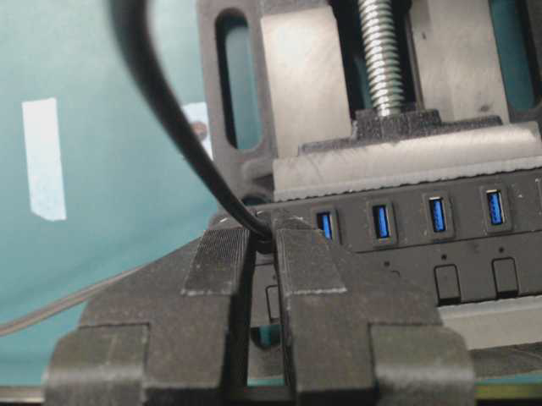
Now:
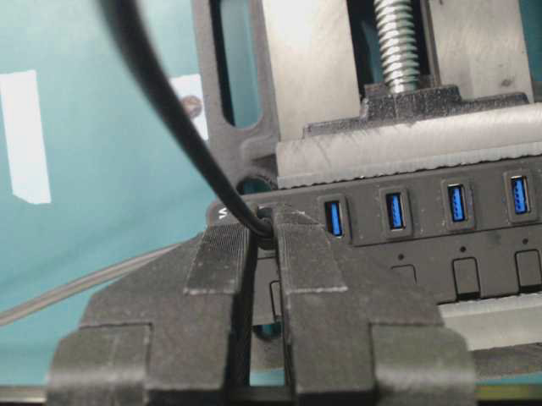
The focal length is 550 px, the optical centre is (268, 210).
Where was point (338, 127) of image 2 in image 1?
[329, 146]
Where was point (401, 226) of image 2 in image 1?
[387, 235]
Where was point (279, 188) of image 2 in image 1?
[276, 201]
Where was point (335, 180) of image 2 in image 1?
[326, 194]
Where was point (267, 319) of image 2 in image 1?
[264, 322]
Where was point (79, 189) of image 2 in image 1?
[92, 206]
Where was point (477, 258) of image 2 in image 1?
[457, 265]
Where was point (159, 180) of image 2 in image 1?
[167, 199]
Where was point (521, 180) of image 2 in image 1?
[496, 194]
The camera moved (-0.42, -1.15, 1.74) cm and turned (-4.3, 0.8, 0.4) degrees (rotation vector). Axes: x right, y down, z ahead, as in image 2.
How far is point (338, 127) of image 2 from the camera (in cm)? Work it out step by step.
Match in image 1: (329, 146)
Lens distortion: small
Corrected for the turn = (329, 146) rotated by (4.3, -0.8, -0.4) degrees = (321, 103)
Shift in y = 103 − 127 = -24 px
Pixels from centre = 103 − 210 = -107 px
Depth = (focal length × move down − pixels from centre × move ahead) ÷ shift = (550 × (-1.15) − (-107) × 1.74) ÷ (-24) = (-632.5 − (-186.18)) ÷ (-24) = -446.32 ÷ (-24) = 18.6 cm
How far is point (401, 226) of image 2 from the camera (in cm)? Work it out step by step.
Match in image 1: (387, 235)
Lens distortion: small
Corrected for the turn = (387, 235) rotated by (4.3, -0.8, -0.4) degrees = (379, 193)
Shift in y = 193 − 226 = -33 px
Pixels from centre = 193 − 210 = -17 px
Depth = (focal length × move down − pixels from centre × move ahead) ÷ shift = (550 × (-1.15) − (-17) × 1.74) ÷ (-33) = (-632.5 − (-29.58)) ÷ (-33) = -602.92 ÷ (-33) = 18.3 cm
